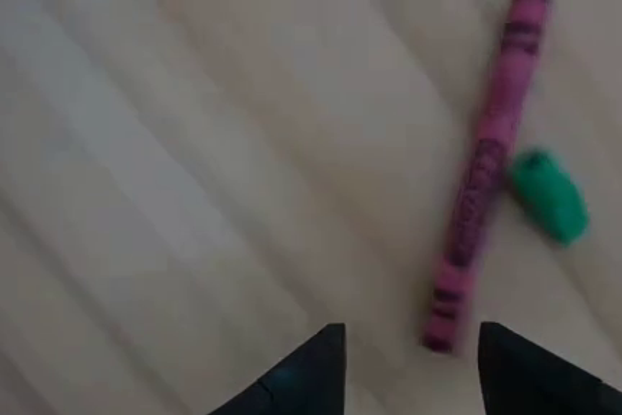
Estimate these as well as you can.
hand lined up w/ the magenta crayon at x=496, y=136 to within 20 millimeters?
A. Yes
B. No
B.

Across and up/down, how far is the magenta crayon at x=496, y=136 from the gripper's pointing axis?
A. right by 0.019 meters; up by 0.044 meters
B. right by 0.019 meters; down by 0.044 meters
A.

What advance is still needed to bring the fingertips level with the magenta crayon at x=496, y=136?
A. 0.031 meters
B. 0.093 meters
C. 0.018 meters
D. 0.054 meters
C.

